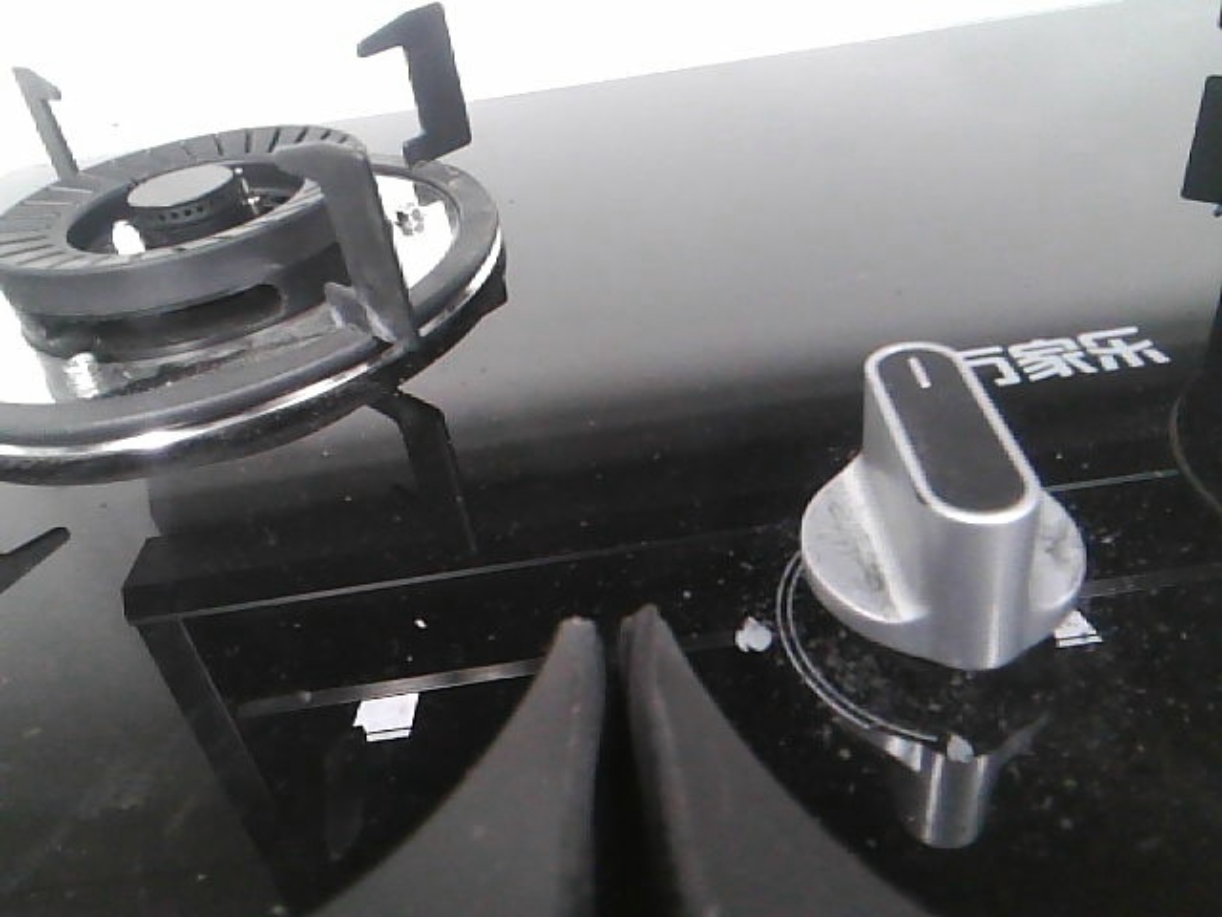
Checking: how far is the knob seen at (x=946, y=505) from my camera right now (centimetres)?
Around 12.8 cm.

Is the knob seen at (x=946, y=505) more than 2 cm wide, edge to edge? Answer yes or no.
Yes.

